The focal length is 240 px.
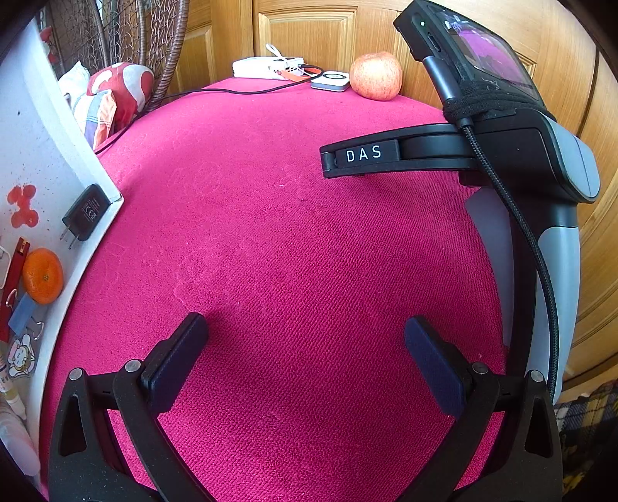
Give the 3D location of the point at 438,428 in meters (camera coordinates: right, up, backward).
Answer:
(0.065, -0.086, -0.078)

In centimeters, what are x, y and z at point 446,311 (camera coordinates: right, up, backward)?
(8.0, -3.3, -11.5)

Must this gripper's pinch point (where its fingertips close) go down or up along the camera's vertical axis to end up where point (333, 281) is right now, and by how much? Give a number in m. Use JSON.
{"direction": "up", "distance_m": 0.019}

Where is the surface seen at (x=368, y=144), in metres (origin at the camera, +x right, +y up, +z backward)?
(0.030, 0.052, -0.103)

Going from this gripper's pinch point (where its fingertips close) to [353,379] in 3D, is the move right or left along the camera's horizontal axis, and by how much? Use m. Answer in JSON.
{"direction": "right", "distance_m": 0.022}

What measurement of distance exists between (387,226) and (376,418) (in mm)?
115

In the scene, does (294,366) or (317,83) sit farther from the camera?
(317,83)

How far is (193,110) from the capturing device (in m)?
0.290

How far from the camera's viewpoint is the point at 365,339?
108 millimetres

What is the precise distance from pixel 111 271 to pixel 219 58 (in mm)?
598

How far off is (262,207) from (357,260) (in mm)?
73

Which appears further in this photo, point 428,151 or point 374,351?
point 374,351

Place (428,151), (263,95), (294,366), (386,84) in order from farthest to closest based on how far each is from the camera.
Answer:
(263,95)
(386,84)
(294,366)
(428,151)

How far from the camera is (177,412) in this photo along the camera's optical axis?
0.082 m

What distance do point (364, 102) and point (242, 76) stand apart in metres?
0.294

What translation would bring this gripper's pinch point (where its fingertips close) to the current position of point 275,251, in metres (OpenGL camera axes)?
(-0.017, 0.035, -0.008)

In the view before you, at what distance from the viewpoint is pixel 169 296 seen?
0.389 feet

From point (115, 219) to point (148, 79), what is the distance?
1.169 ft

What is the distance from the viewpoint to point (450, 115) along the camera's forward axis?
6.8 centimetres

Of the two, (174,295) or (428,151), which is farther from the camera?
(174,295)

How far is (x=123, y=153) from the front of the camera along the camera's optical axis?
0.227 metres

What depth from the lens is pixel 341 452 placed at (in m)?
0.076

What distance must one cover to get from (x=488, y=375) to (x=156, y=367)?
0.367 feet

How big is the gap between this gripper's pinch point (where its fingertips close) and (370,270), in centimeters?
4.4

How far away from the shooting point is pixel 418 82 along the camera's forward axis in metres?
0.299

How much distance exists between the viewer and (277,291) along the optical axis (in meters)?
0.123

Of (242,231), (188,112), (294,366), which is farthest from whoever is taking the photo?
(188,112)
